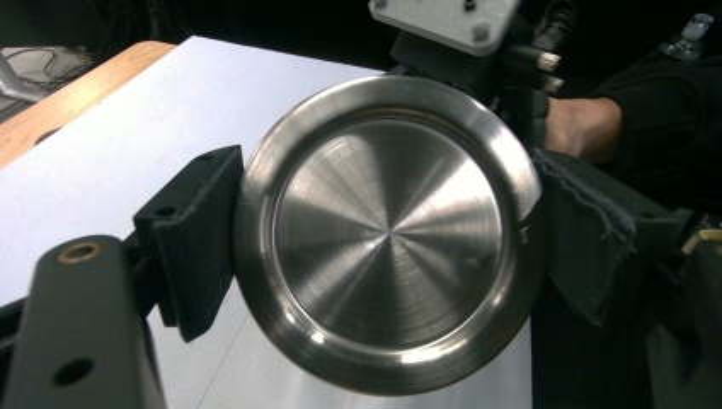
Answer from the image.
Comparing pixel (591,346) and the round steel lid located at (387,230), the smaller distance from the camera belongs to the round steel lid located at (387,230).
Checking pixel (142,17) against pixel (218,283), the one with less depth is pixel (218,283).
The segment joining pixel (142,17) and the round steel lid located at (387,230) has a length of 196.4 cm.
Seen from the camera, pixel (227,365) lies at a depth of 24.5 cm.
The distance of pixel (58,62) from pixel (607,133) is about 225.9 cm.
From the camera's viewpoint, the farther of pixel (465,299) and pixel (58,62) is pixel (58,62).
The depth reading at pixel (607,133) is 23.4 cm.
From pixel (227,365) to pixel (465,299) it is 21.2 cm.
